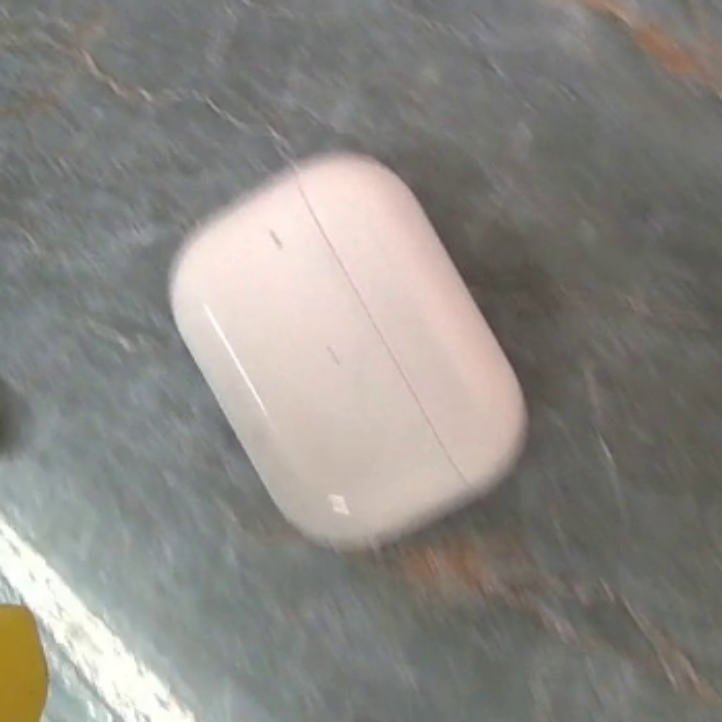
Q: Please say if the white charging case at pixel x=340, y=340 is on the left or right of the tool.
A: left
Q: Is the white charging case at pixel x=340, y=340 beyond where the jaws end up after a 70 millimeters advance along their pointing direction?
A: no
